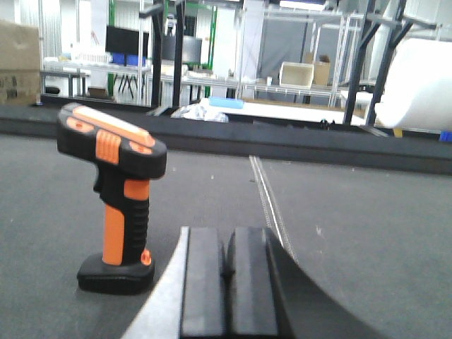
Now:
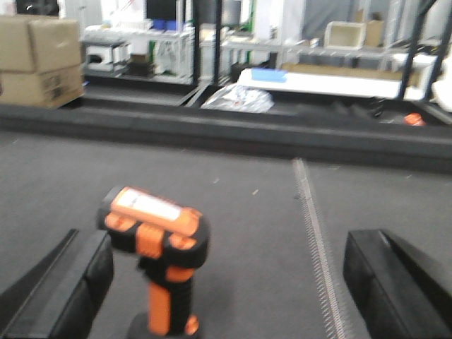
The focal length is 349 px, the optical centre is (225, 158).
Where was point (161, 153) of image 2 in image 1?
hidden
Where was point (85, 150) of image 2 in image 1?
[38, 145]
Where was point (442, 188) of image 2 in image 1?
[382, 177]
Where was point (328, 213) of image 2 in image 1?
[281, 192]
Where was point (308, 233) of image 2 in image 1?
[262, 205]
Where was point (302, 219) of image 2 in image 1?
[256, 196]
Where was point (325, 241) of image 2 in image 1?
[278, 210]
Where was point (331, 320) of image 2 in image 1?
hidden
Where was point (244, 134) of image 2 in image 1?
[201, 132]
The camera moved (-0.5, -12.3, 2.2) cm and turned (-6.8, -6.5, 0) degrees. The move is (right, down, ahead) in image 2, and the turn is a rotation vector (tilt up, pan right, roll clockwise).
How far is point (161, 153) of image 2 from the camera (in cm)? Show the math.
Match in image 1: hidden, so can't triangulate
Depth ~ 93.7 cm
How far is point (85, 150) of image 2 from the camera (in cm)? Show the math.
Match in image 1: (38, 145)
Lens distortion: small
Without the rotation = (38, 145) rotated by (6.8, 6.5, 0) degrees = (85, 105)
Shift in y = 105 - 150 = -45 px
Pixels from centre = 105 - 158 = -53 px
Depth = (focal length * move down - pixels from centre * move ahead) / shift = (349 * (-12.3) - (-53) * 2.2) / (-45) = (-4292.7 - (-116.6)) / (-45) = -4176.1 / (-45) = 92.8 cm
